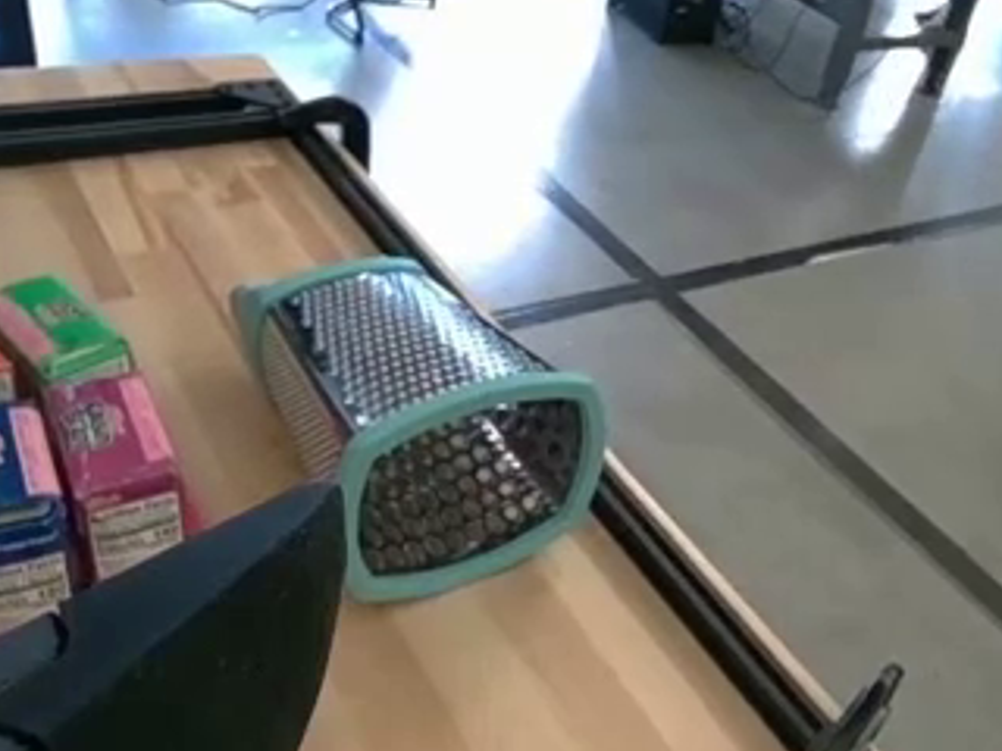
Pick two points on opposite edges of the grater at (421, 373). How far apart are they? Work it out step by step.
Physical size ≈ 20.5 cm
Edge pixels: (372, 260), (506, 568)
Size in pixels = √((506 - 372)² + (568 - 260)²) = 336 px
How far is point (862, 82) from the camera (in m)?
3.786
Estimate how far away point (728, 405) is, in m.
2.132
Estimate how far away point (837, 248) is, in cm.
275.3
